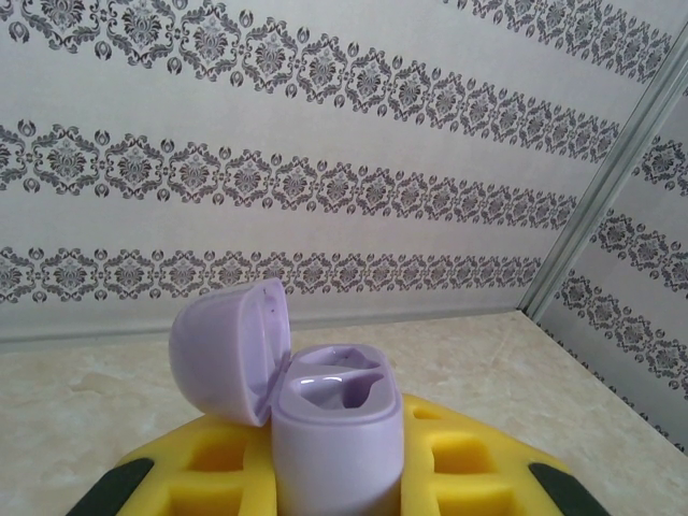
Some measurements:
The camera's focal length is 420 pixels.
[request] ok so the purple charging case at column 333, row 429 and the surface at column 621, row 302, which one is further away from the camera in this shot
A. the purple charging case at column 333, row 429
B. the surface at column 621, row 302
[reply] B
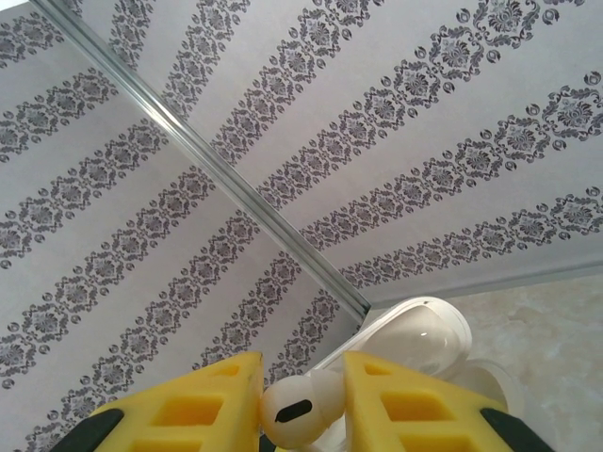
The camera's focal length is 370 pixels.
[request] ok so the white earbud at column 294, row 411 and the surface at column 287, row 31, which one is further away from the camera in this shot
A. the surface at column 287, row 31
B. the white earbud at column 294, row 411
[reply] A
